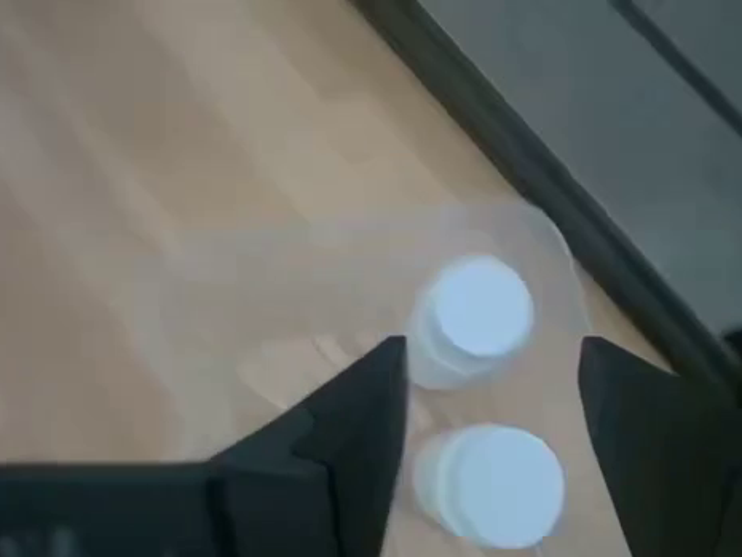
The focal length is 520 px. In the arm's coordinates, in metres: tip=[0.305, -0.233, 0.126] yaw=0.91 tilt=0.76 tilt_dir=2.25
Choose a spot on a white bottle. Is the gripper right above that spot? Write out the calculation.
White bottle: pixel (469, 326)
Spot straight below the gripper: (398, 435)
Error right in the picture ≈ 0.011 m
Error up in the picture ≈ 0.028 m
Picture right, in the arm's axes = (cos(yaw), sin(yaw)) = (cos(0.91), sin(0.91)) = (0.614, 0.790)
Picture up, in the arm's axes = (-sin(yaw), cos(yaw)) = (-0.790, 0.614)
Move = error right · picture right + error up · picture up = 0.011 · (0.614, 0.790) + 0.028 · (-0.790, 0.614) = (-0.015, 0.026) m
Goal = tip + move = (0.305, -0.233) + (-0.015, 0.026) = (0.290, -0.207) m
Distance to move = √((-0.015)² + 0.026²) = 0.030 m
Lined up (within 0.02 m)? 0.030 ≥ 0.02, so no
